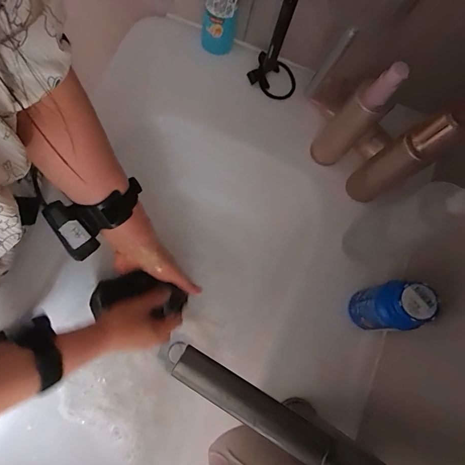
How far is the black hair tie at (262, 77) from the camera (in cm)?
48.7
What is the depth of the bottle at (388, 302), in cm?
36.5
